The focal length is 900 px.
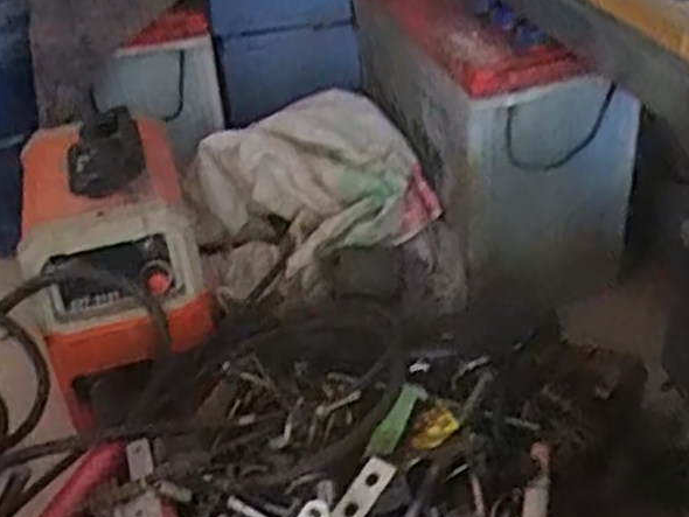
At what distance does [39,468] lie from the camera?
697 mm

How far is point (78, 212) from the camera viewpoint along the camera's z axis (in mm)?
743

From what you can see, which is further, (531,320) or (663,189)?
(663,189)

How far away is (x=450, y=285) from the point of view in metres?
0.838

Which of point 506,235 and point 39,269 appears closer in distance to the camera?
point 39,269

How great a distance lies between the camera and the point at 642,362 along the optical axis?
80.1 centimetres

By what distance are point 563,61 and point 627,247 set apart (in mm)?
234

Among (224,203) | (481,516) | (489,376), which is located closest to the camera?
(481,516)

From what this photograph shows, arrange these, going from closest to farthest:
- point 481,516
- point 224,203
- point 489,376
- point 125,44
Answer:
point 481,516 → point 489,376 → point 125,44 → point 224,203

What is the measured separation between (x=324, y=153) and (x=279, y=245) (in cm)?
10.3

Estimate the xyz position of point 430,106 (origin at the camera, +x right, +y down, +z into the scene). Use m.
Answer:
(0.079, -0.141, 0.837)

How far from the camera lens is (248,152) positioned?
84.1cm

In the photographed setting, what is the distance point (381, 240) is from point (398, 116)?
0.121m

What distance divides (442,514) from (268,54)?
0.503 m

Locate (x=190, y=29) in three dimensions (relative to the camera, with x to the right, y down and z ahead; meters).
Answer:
(-0.140, -0.209, 0.817)

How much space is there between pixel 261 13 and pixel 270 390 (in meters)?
0.373

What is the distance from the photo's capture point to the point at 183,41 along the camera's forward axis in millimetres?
823

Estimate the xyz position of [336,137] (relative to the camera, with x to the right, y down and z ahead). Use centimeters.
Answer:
(-0.7, -11.7, 86.4)

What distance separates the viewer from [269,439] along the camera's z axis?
634 millimetres

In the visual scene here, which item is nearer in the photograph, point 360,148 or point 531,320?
point 531,320

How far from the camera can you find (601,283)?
89.2 centimetres

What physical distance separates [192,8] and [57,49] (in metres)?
0.129

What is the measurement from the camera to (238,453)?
2.145 ft
